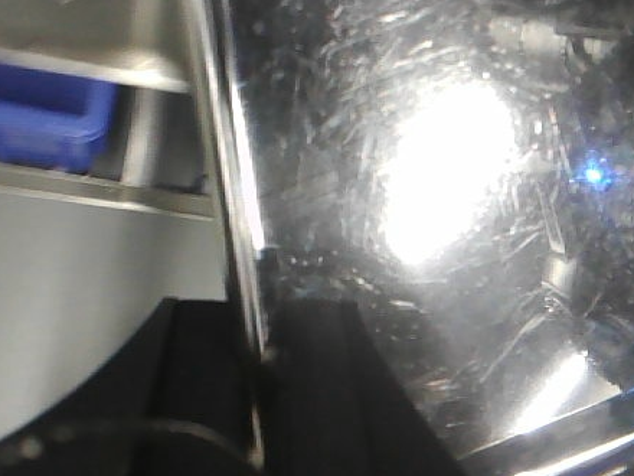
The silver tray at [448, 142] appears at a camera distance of 6 in.
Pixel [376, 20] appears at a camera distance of 5 in.
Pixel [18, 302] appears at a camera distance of 35 in.
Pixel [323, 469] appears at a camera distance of 3 in.
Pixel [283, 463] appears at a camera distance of 3 in.
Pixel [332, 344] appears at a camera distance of 4 in.
